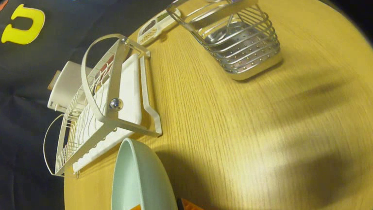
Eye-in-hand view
range to the pale green plate at pixel 144,200: 71 millimetres.
the spot at pixel 175,181 z distance from camera: 158 millimetres.
less depth (the spot at pixel 301,130 vs the spot at pixel 171,77): The spot at pixel 301,130.
the spot at pixel 254,163 z-depth: 120 millimetres.
depth to the spot at pixel 209,144: 158 millimetres.
the spot at pixel 96,205 distance to camera: 240 millimetres.
